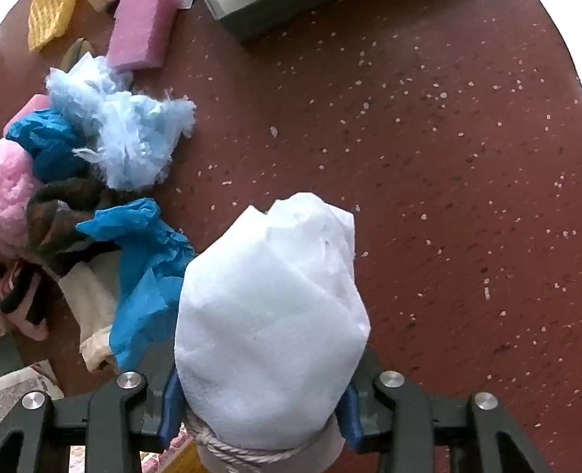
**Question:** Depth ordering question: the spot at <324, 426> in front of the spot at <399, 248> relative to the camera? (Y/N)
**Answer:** Y.

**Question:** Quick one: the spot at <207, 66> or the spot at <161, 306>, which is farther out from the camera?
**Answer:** The spot at <207, 66>.

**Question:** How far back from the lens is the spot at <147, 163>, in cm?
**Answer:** ~17.5 centimetres.

